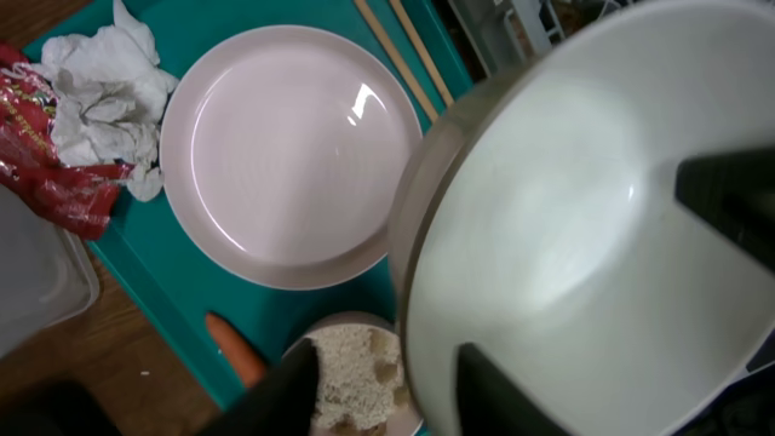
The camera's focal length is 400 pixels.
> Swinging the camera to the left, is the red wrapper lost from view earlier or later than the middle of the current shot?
later
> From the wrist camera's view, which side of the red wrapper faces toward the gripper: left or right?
right
